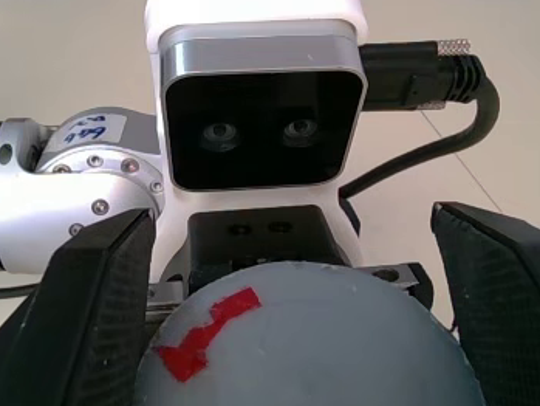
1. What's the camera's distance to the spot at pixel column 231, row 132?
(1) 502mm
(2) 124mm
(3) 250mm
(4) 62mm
2
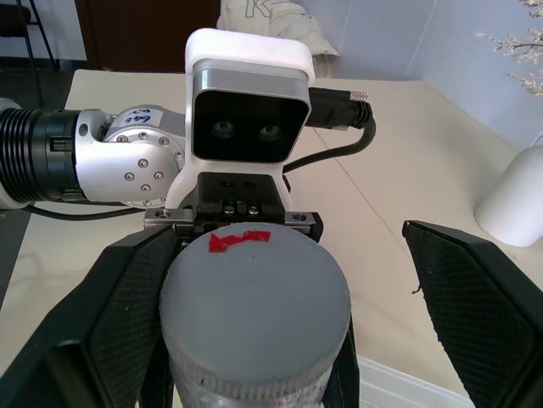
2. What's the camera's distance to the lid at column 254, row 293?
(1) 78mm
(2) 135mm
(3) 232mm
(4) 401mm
1
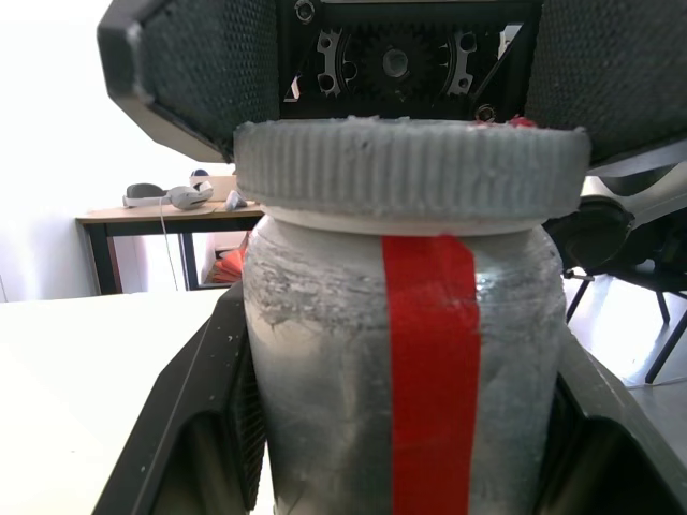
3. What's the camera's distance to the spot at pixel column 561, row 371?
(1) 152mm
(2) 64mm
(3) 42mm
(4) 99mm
2
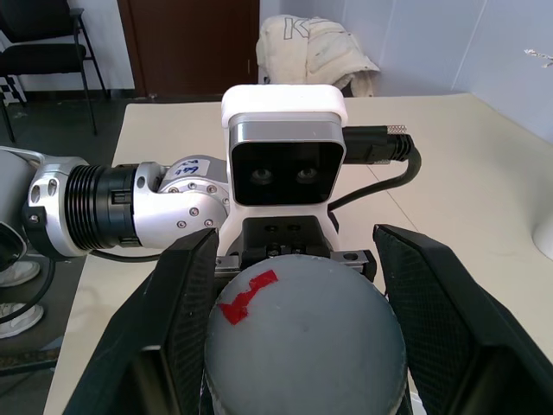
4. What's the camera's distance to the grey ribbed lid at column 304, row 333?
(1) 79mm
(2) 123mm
1
